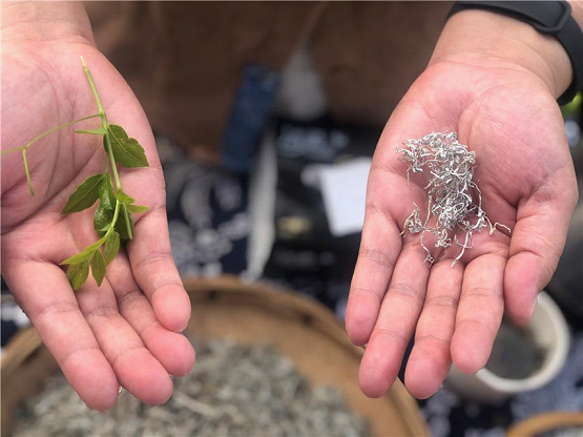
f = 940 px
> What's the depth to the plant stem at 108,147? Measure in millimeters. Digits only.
467
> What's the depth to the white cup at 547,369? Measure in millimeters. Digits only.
606
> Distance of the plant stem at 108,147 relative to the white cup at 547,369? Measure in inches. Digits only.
12.5
